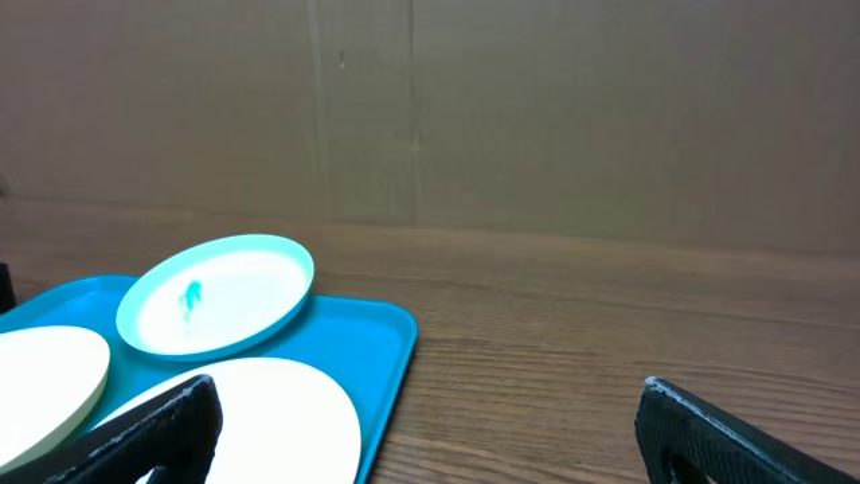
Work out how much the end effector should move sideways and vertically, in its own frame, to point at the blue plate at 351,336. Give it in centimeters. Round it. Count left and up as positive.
7, -18
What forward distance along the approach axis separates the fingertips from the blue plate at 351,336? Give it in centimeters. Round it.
27
